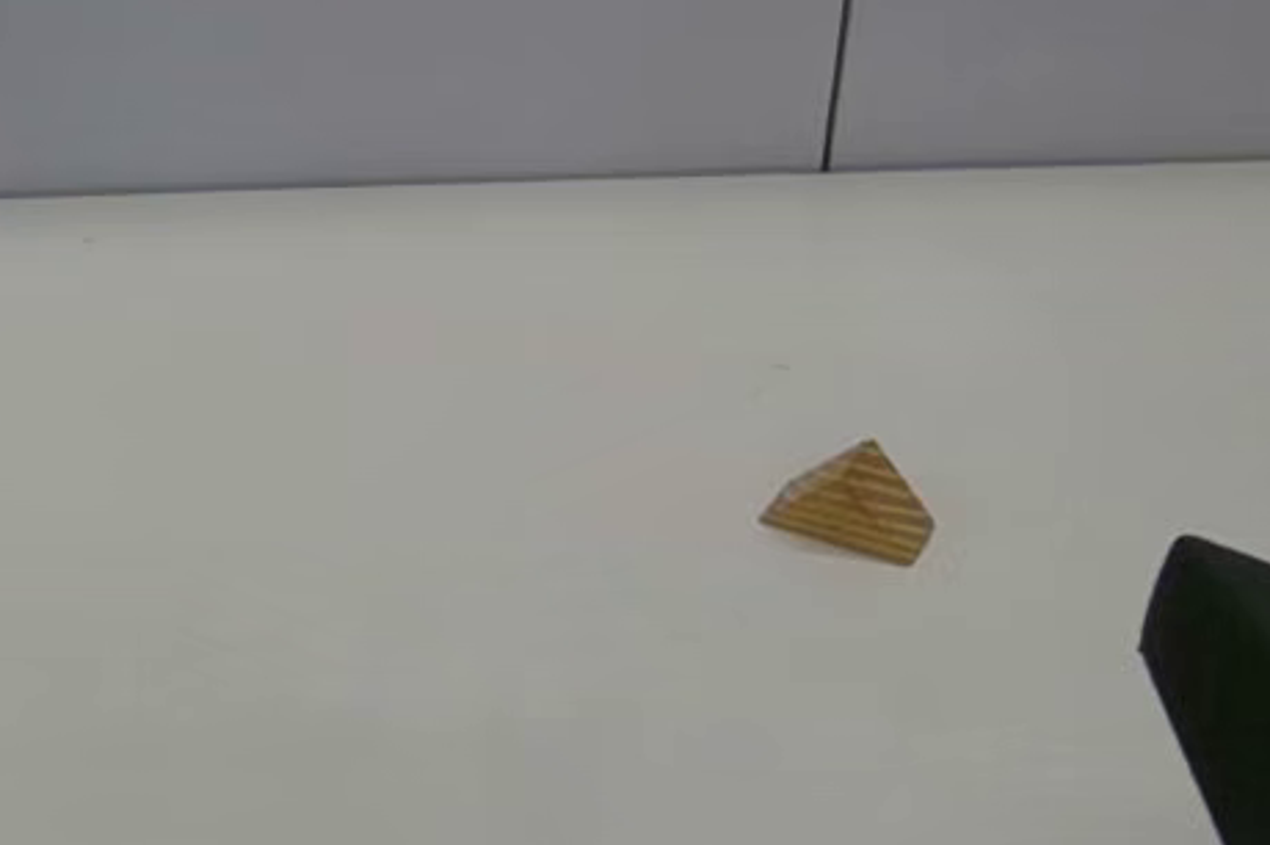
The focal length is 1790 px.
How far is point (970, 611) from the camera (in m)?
0.510
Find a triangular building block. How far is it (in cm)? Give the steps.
Position in the image: (851, 501)
Edges: (791, 478), (931, 517)
Size in the image = √((931 − 791)² + (517 − 478)²) = 145 px
True size ≈ 4.4 cm
Distance from the camera = focal length × true size / size in the image = 1790 × 4.4 / 145 = 54.3 cm
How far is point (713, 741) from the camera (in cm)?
47.2
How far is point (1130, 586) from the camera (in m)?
0.517
